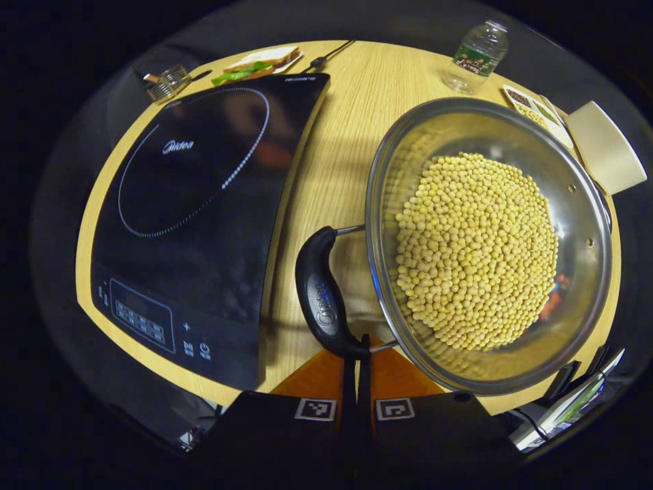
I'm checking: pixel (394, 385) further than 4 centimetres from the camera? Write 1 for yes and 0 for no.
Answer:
1
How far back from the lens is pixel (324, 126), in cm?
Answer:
approximately 18.5 centimetres
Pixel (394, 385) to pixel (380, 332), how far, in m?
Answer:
approximately 0.091 metres
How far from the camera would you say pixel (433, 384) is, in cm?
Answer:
approximately 6.8 centimetres
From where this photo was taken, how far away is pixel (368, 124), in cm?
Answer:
approximately 18.3 centimetres
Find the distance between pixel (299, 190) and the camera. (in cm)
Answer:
approximately 17.7 centimetres
